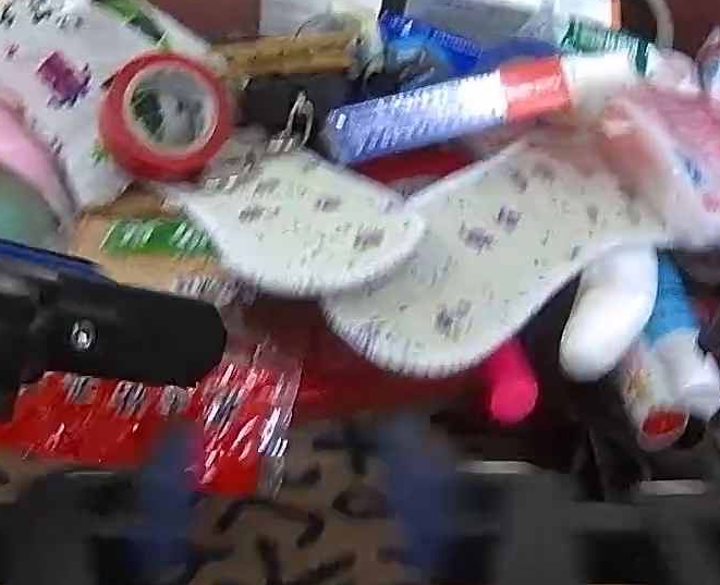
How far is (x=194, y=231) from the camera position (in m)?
0.290

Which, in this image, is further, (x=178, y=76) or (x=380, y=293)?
(x=178, y=76)

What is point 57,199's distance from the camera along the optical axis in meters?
0.322

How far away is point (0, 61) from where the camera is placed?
1.011 ft

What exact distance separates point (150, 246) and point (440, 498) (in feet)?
0.702

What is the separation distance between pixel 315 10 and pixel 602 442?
47.1cm

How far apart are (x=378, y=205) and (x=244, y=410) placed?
80mm

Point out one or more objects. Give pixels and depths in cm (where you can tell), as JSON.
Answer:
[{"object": "red tape roll", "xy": [167, 114], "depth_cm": 29.7}, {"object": "shiny red packet", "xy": [155, 404]}]

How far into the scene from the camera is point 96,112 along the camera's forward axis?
296mm

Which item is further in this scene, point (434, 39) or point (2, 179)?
point (434, 39)

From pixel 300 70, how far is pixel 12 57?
12.1 centimetres

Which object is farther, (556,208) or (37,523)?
(556,208)

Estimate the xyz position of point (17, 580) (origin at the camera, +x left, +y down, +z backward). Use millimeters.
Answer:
(32, 28, -69)

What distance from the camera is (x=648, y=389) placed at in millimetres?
242

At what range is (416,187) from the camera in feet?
0.959

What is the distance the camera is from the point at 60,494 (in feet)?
0.285

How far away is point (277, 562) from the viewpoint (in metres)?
0.265

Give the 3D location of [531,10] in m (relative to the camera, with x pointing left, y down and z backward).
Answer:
(-0.093, -0.148, -0.406)
